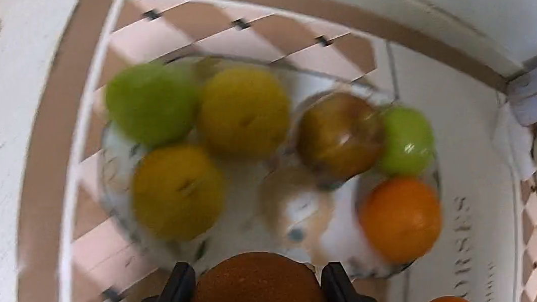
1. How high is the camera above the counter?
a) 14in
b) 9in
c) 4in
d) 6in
b)
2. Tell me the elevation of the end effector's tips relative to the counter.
4in
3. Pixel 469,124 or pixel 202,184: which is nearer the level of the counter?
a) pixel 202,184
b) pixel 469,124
b)
